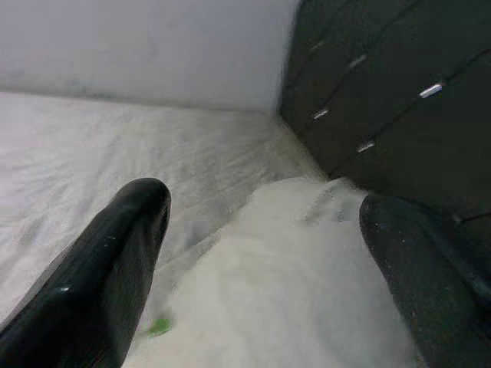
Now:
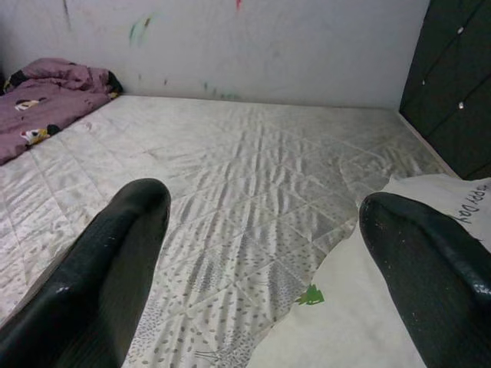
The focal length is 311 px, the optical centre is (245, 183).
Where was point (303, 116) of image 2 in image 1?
[182, 118]
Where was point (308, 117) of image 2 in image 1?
[187, 120]
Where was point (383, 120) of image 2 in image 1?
[261, 124]
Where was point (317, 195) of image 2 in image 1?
[191, 202]
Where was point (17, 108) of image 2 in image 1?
out of view
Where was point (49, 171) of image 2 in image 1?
out of view
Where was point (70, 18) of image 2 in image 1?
out of view
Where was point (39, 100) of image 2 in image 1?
out of view
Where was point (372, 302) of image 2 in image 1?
[221, 326]
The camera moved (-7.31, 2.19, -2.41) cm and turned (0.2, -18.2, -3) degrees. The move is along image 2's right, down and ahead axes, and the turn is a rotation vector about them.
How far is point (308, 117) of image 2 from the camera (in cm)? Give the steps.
Same point in image 1: (187, 120)
Lens distortion: small
Corrected for the turn = (187, 120) rotated by (-0.2, 18.2, 3) degrees = (290, 121)
Shift in x = 290 − 308 = -18 px
Pixels from centre = 290 − 245 = 45 px
Depth = (focal length × move right − pixels from centre × move ahead) ÷ shift = (311 × (-7.31) − 45 × (-2.41)) ÷ (-18) = (-2273.41 − (-108.45)) ÷ (-18) = -2164.96 ÷ (-18) = 120.3 cm
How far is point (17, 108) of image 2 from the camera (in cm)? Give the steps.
Same point in image 1: out of view, so can't triangulate
Estimated depth ≈ 118.2 cm
